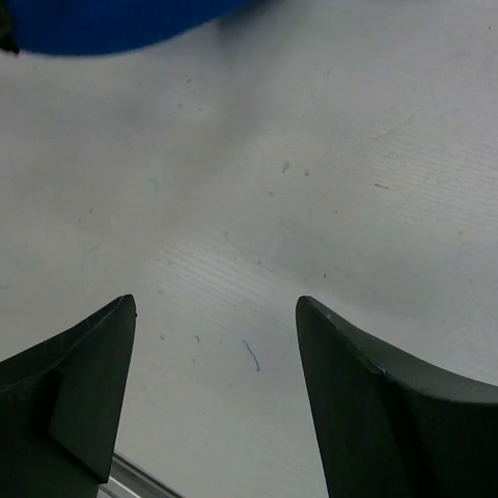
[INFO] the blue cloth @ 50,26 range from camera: 18 cm
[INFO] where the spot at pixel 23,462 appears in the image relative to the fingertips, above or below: below
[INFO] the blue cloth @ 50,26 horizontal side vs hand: left
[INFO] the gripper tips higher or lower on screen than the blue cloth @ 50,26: lower
